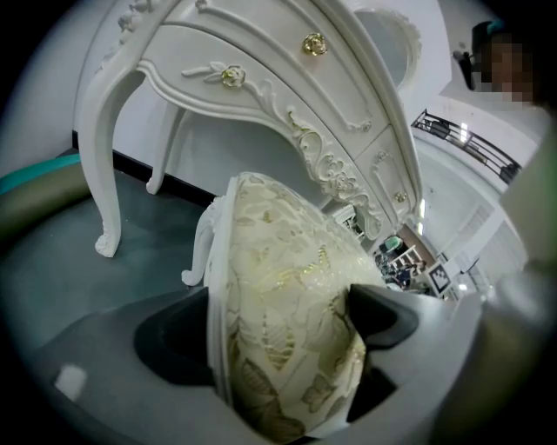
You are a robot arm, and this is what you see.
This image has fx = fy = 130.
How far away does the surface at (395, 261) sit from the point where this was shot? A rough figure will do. I'd say 446 cm.
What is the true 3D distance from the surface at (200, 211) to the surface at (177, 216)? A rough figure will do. I get 13 cm.
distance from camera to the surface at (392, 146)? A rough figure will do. Roughly 21 cm from the viewpoint.
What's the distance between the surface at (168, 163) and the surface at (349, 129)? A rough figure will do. Just about 73 cm.
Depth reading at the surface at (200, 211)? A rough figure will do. Roughly 64 cm.
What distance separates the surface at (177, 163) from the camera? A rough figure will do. 49 cm, roughly.
